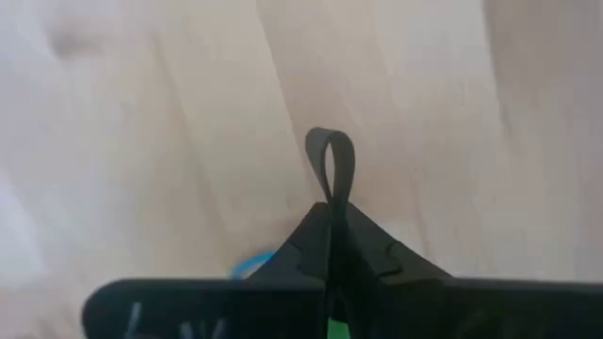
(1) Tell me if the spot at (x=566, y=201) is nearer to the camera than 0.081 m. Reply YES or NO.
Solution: NO
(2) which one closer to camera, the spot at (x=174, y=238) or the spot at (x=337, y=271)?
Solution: the spot at (x=337, y=271)
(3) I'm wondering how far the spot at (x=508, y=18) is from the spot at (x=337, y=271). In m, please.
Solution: about 0.13 m
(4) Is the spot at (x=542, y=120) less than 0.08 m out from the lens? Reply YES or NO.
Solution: NO
